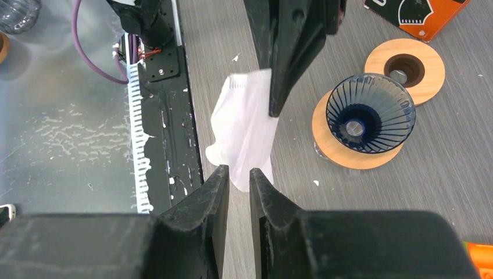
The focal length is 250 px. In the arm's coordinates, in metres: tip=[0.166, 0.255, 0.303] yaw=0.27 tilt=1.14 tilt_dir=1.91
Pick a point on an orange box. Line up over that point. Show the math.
Orange box: pixel (421, 17)
Going straight down, the gripper lands at: (265, 197)
Error right in the image ≈ 0.264 m
Error up in the image ≈ 0.280 m
Image right, in the arm's axes = (cos(yaw), sin(yaw)) = (cos(0.27), sin(0.27)) = (0.964, 0.267)
Image up, in the arm's axes = (-sin(yaw), cos(yaw)) = (-0.267, 0.964)
Move = error right × image right + error up × image up = 0.264 × (0.964, 0.267) + 0.280 × (-0.267, 0.964) = (0.180, 0.340) m
New position = tip + move = (0.166, 0.255) + (0.180, 0.340) = (0.346, 0.595) m
Distance to move = √(0.180² + 0.340²) = 0.385 m
Lined up already (within 0.02 m)? 0.385 ≥ 0.02, so no
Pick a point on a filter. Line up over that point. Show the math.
Filter: pixel (370, 113)
Going straight down, the gripper lands at: (265, 197)
Error right in the image ≈ 0.149 m
Error up in the image ≈ 0.104 m
Image right, in the arm's axes = (cos(yaw), sin(yaw)) = (cos(0.27), sin(0.27)) = (0.964, 0.267)
Image up, in the arm's axes = (-sin(yaw), cos(yaw)) = (-0.267, 0.964)
Move = error right × image right + error up × image up = 0.149 × (0.964, 0.267) + 0.104 × (-0.267, 0.964) = (0.116, 0.140) m
New position = tip + move = (0.166, 0.255) + (0.116, 0.140) = (0.282, 0.395) m
Distance to move = √(0.116² + 0.140²) = 0.182 m
Lined up already (within 0.02 m)? 0.182 ≥ 0.02, so no
